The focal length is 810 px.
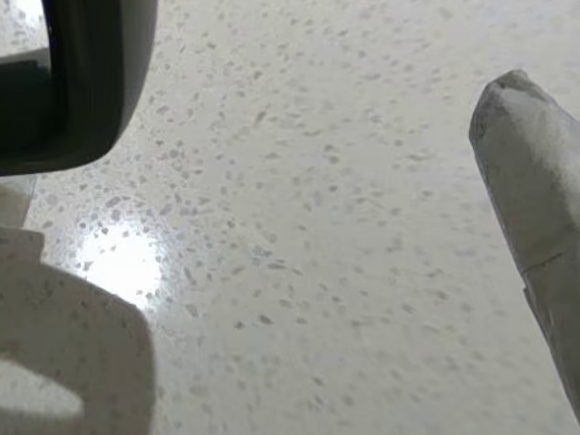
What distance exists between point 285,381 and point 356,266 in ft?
0.133

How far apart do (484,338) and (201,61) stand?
0.395 ft

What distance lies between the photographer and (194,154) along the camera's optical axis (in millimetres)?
255

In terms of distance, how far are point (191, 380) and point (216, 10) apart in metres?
0.126

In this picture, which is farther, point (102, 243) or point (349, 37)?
point (349, 37)

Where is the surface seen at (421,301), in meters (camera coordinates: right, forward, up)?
(0.036, 0.250, -0.024)

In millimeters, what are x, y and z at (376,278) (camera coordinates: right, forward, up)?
(24, 250, -17)

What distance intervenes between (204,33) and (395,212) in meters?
0.086

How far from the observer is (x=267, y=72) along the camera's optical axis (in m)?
0.271

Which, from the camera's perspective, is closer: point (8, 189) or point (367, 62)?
point (8, 189)

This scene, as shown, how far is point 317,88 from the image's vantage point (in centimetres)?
27.1

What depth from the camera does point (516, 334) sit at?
0.251 metres

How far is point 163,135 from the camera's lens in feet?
0.839

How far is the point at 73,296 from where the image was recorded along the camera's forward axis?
23.2 centimetres

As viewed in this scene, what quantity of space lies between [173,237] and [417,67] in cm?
10.2

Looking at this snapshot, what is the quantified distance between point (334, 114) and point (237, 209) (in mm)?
47

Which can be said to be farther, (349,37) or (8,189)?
(349,37)

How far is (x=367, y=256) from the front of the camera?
9.92 inches

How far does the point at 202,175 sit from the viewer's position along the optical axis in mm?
253

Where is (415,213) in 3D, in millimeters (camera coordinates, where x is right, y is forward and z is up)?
(36, 260, 1)

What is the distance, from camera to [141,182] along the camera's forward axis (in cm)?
24.9
